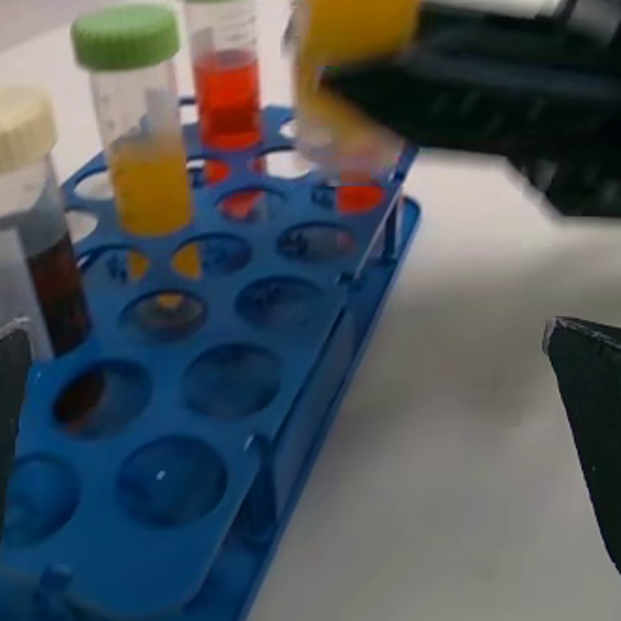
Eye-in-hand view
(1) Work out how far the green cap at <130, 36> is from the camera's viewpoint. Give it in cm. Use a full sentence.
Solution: The estimated depth of the green cap at <130, 36> from the camera is 22.5 cm.
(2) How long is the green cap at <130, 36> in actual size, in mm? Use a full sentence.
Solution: Taking its longest dimension, the green cap at <130, 36> measures about 33 mm.
